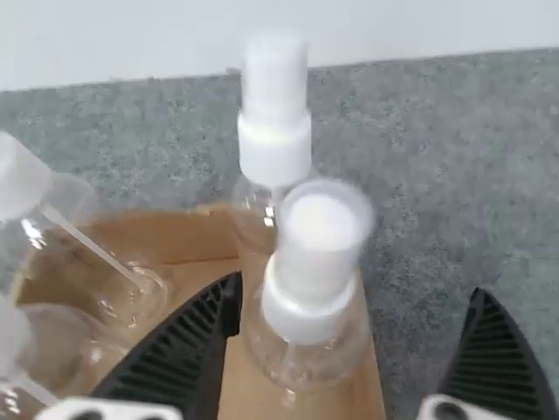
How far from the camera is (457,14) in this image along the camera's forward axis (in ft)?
0.994

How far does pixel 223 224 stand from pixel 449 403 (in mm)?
154

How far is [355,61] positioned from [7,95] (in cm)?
29.6

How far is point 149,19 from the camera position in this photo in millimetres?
295

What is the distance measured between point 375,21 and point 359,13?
0.015 metres

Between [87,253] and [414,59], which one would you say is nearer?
[87,253]

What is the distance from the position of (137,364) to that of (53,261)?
0.475 ft

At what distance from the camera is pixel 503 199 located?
0.252 metres

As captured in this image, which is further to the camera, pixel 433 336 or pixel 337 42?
pixel 337 42

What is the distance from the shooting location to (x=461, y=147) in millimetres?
278

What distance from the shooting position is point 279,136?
0.396 feet

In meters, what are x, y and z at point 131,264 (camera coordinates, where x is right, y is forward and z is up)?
(-0.091, 0.229, -0.031)

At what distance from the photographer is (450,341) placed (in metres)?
0.206

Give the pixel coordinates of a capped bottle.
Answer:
(307,337)

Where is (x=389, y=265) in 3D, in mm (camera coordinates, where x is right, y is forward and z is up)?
(59, 231, -32)

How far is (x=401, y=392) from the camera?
19.4 cm

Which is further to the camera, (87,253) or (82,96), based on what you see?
(82,96)

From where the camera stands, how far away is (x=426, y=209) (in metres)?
0.251
